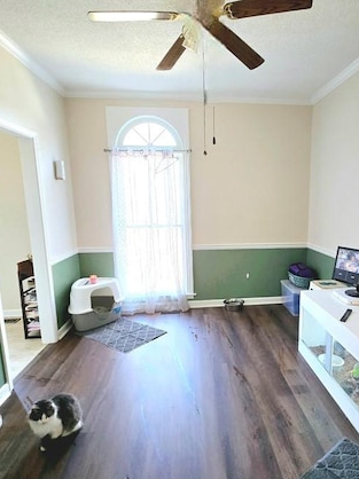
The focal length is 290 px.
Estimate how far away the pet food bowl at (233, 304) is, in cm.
403.9
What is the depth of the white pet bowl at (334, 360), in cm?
229.2
